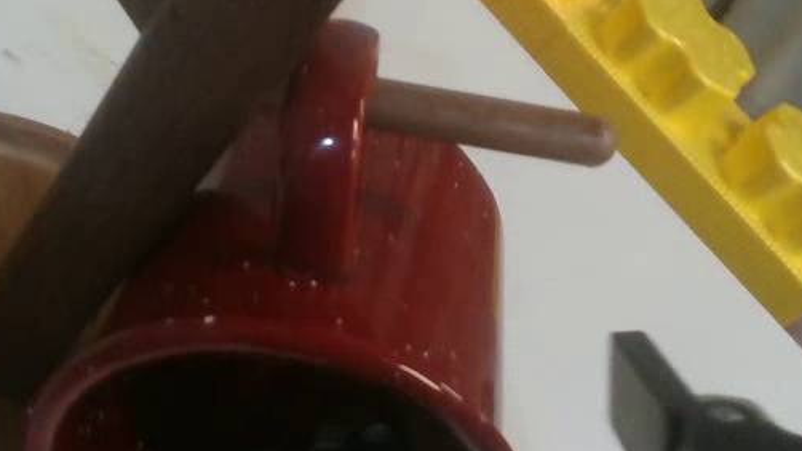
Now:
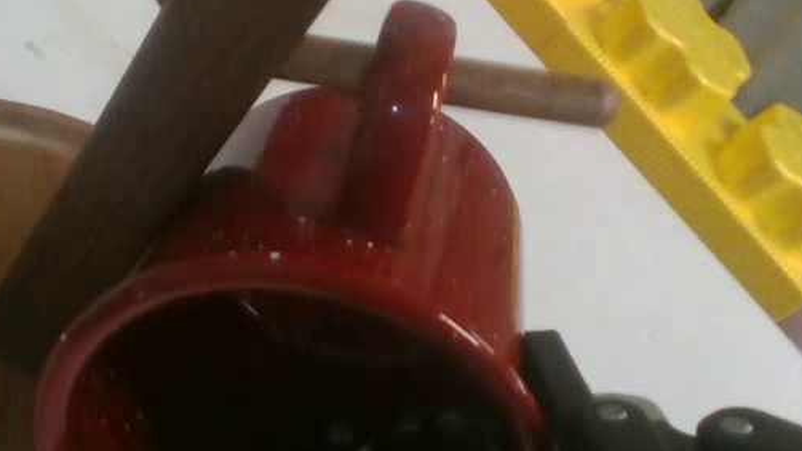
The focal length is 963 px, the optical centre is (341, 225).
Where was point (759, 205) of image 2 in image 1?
[766, 207]
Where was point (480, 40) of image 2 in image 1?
[476, 46]
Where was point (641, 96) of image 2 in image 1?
[643, 98]
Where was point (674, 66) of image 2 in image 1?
[676, 66]
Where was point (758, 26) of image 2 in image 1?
[760, 24]
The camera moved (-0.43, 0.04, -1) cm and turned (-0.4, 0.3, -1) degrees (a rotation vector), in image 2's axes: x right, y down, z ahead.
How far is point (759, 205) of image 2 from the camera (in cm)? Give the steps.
Same point in image 1: (766, 207)
Lens distortion: small
Corrected for the turn = (766, 207) rotated by (0.4, -0.3, 1) degrees = (760, 208)
Disparity in y = 208 - 205 = 3 px, too small to triangulate
Estimated depth ~ 78.3 cm
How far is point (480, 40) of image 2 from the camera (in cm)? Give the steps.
Same point in image 1: (476, 46)
Lens distortion: small
Corrected for the turn = (476, 46) rotated by (0.4, -0.3, 1) degrees = (474, 42)
Disparity in x = 474 - 480 = -6 px, too small to triangulate
Estimated depth ~ 51.4 cm
